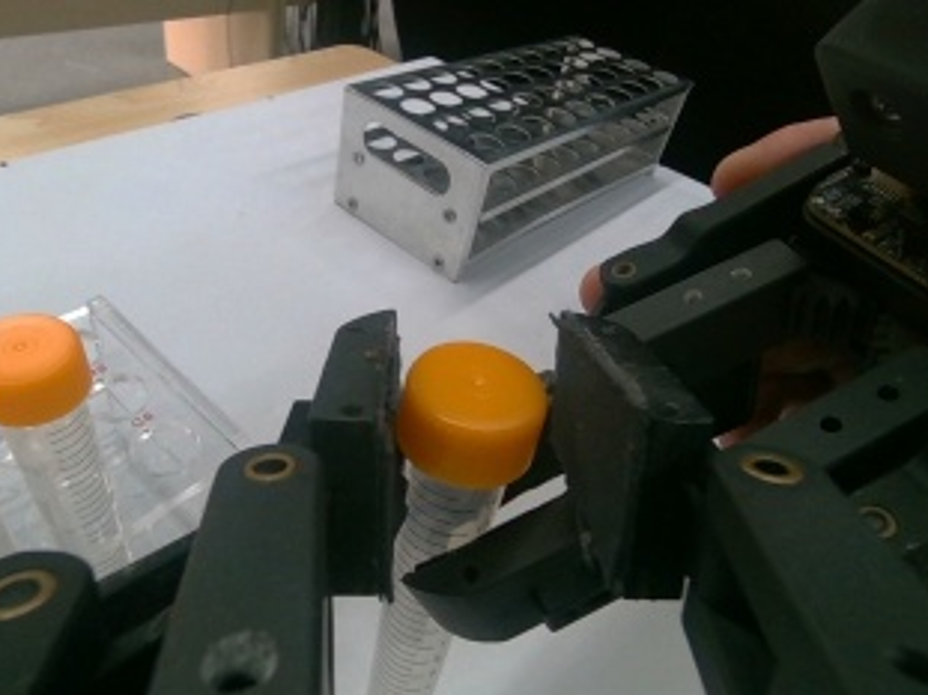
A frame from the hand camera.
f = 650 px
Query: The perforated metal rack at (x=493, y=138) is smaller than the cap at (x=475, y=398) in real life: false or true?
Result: false
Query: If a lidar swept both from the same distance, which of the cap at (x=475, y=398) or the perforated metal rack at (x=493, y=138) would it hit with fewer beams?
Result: the cap
